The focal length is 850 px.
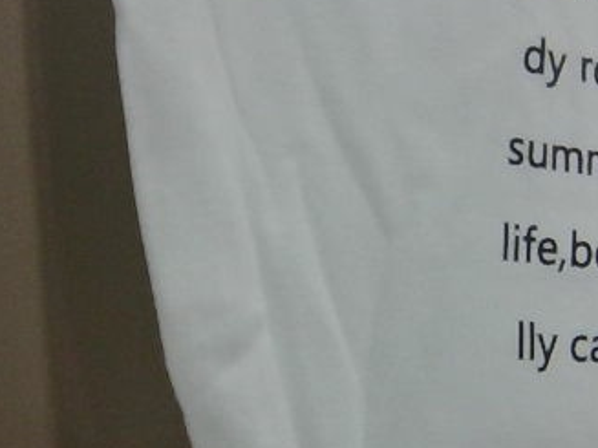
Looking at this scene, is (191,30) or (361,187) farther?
(361,187)

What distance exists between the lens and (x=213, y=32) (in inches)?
6.69

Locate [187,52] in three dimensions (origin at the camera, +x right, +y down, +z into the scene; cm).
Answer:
(-2.1, -3.3, 16.2)

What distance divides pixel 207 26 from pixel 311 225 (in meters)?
0.05

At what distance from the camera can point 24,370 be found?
15.4 centimetres

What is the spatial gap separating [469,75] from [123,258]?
0.297 ft

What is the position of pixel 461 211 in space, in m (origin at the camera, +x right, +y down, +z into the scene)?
(0.037, -0.003, 0.196)

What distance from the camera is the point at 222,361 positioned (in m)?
0.15

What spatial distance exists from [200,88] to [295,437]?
0.07 m

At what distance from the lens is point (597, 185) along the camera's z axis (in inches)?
8.37

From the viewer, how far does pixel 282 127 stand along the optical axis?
0.582 feet

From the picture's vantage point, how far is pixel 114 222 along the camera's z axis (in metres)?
0.16

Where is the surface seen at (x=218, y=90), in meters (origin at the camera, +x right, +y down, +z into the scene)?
(-0.016, -0.026, 0.166)

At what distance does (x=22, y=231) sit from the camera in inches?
6.13

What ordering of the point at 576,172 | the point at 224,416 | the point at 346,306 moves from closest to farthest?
the point at 224,416
the point at 346,306
the point at 576,172

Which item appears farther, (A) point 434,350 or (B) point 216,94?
(A) point 434,350

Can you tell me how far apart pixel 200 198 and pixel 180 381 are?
3.4cm

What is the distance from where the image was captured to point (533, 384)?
0.20m

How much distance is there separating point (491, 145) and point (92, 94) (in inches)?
3.64

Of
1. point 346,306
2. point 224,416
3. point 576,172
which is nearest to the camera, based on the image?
point 224,416

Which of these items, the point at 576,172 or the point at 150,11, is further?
the point at 576,172

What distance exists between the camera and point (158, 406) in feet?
0.54
